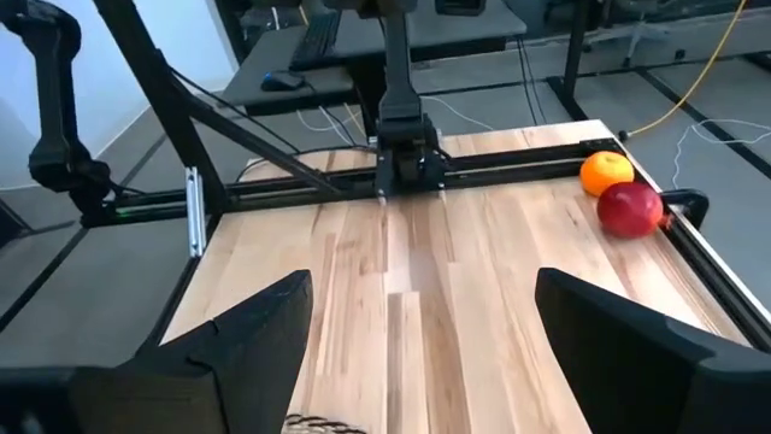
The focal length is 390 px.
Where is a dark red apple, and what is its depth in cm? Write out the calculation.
Pixel: (630, 206)
Opposite edges: (626, 182), (633, 237)
Size in the image = √((633 - 626)² + (237 - 182)²) = 55 px
True size ≈ 7.8 cm
Depth = focal length × true size / size in the image = 390 × 7.8 / 55 = 55.3 cm
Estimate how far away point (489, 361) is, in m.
0.456
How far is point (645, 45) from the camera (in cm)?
313.2
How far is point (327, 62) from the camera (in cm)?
105.8
